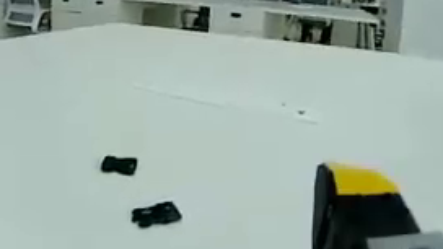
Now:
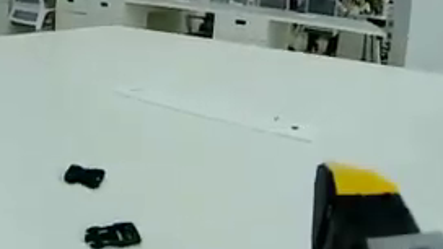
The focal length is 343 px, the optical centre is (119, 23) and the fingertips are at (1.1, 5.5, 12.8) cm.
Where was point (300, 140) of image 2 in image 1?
[307, 123]
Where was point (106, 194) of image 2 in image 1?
[135, 181]
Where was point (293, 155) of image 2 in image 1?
[302, 137]
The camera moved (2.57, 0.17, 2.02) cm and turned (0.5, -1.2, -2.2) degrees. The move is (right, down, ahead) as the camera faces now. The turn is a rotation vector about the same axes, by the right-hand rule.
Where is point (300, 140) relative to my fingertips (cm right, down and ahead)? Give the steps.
In image 1: (307, 123)
Lens distortion: too large to triangulate
Estimated depth ≈ 31.3 cm
Right of the camera ≈ 19.3 cm
Down from the camera ≈ 12.6 cm
From the fingertips = (right, down, depth) - fingertips = (19.3, 12.6, 31.3) - (1.1, 5.5, 12.8) = (18.2, 7.1, 18.5) cm
Is that point where the fingertips would close? no
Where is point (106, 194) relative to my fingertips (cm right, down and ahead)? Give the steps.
In image 1: (135, 181)
Lens distortion: too large to triangulate
Estimated depth ≈ 22.7 cm
Right of the camera ≈ -0.9 cm
Down from the camera ≈ 12.5 cm
From the fingertips = (right, down, depth) - fingertips = (-0.9, 12.5, 22.7) - (1.1, 5.5, 12.8) = (-2.0, 7.0, 9.9) cm
Is that point where the fingertips would close? no
